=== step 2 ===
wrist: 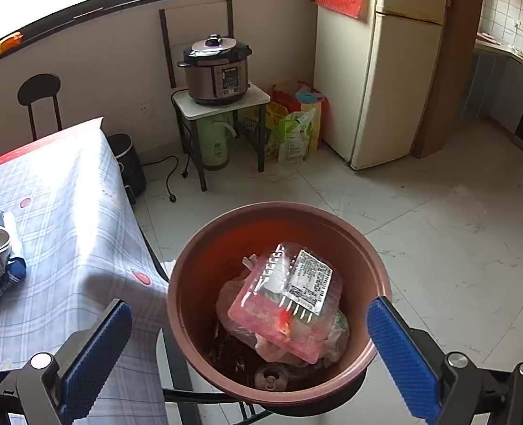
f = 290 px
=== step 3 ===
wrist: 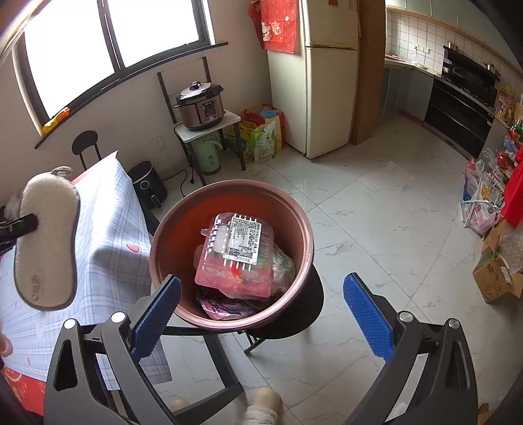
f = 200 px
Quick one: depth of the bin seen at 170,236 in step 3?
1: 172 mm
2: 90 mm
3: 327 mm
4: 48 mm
3
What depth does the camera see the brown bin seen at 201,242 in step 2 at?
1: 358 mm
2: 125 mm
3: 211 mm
1
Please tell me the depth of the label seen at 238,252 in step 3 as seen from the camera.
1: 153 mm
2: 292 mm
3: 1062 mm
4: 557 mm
2
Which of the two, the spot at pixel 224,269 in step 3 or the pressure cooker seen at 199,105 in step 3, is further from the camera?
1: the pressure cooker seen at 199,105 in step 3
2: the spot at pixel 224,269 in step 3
1
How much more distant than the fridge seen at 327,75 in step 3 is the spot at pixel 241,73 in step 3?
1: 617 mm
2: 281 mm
2
